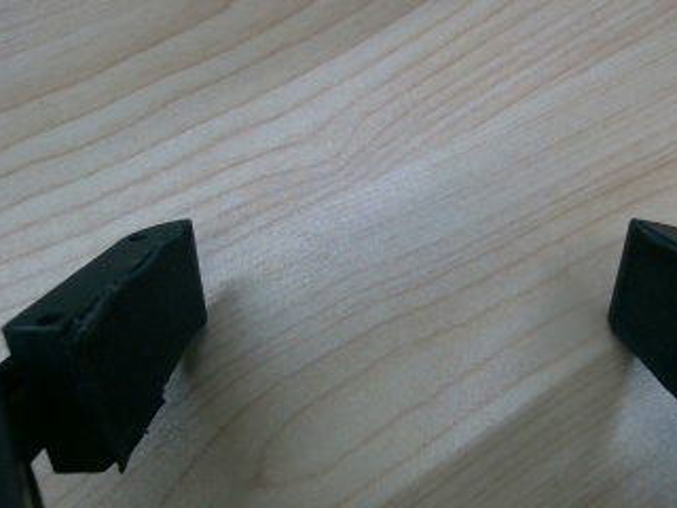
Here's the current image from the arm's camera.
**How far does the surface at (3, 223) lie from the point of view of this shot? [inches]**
4.6

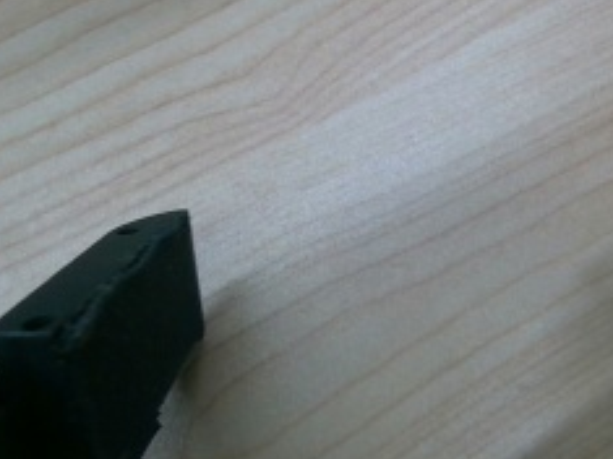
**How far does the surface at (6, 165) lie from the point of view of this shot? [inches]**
5.0

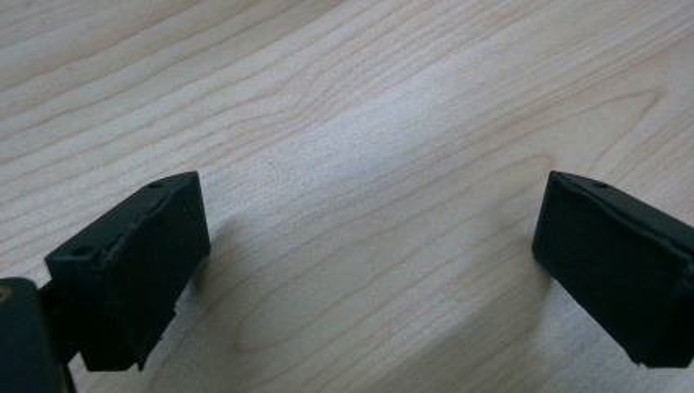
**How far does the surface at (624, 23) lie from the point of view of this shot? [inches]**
5.4

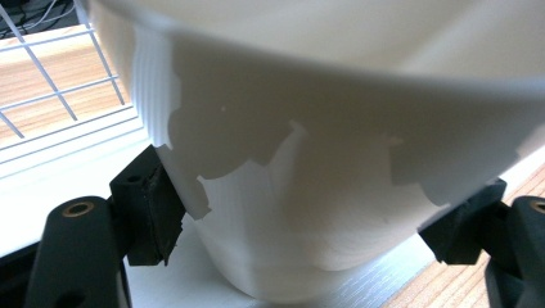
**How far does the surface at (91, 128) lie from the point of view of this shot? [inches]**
6.7

